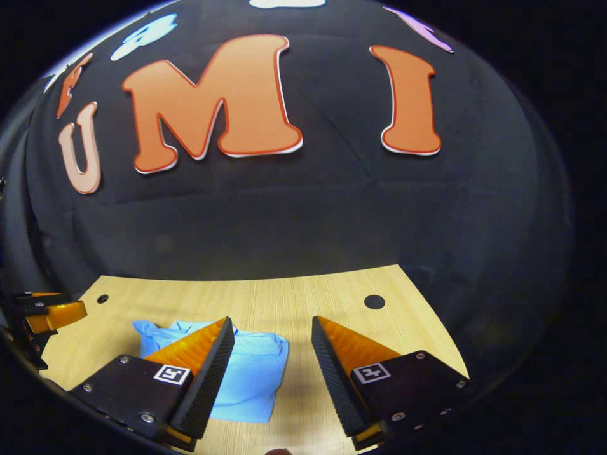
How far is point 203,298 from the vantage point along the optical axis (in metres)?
0.456

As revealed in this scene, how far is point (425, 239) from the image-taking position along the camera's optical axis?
0.483 m

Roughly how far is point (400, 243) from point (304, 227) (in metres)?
0.262

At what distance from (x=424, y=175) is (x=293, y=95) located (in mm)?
323

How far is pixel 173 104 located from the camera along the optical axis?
0.846ft

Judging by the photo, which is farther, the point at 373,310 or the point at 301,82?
the point at 373,310

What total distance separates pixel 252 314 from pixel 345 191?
14.32 inches

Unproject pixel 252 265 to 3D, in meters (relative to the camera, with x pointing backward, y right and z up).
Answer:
(-0.494, -0.128, -0.109)

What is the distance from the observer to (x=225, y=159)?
34.0cm

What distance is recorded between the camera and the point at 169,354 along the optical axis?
7.0 cm

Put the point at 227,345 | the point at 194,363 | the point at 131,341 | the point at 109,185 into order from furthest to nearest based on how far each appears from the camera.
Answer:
the point at 109,185
the point at 131,341
the point at 227,345
the point at 194,363

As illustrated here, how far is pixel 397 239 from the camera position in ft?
1.582

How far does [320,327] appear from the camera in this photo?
4.91 inches

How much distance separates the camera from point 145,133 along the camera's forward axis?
0.912 ft

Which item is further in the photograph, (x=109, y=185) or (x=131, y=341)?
(x=109, y=185)

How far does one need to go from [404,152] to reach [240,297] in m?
0.534

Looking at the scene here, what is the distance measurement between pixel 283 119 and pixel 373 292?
18.43 inches

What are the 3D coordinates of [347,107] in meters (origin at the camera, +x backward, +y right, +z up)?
(-0.305, 0.089, 0.243)

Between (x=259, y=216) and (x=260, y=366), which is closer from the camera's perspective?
(x=260, y=366)

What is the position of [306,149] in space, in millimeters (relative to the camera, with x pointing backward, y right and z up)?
(-346, 10, 160)

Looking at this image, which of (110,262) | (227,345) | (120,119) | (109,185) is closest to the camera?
(227,345)

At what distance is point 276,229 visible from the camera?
1.437ft

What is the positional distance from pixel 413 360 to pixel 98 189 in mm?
658
